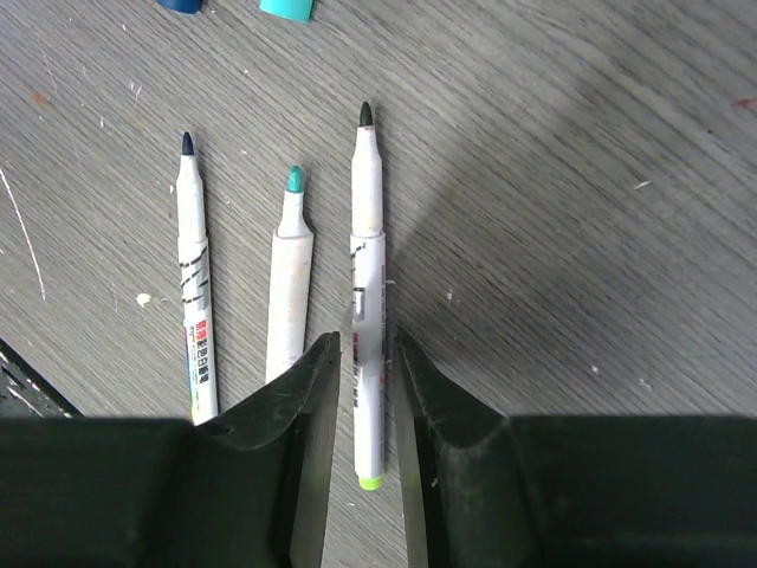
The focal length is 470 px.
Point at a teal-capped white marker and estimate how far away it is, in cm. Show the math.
Position in the image: (288, 289)
Edges: (271, 273), (309, 276)
Size in pixels = sqrt((309 - 271)**2 + (276 - 273)**2) = 38 px
Physical size ~ 1.2 cm
Depth = focal length * physical size / size in pixels = 470 * 1.2 / 38 = 14.8 cm
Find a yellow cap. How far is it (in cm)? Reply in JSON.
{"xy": [369, 484], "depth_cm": 17.1}
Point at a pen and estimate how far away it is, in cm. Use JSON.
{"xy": [367, 239], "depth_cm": 13.1}
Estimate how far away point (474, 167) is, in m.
0.118
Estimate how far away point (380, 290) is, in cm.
13.8
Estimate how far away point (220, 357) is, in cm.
19.1
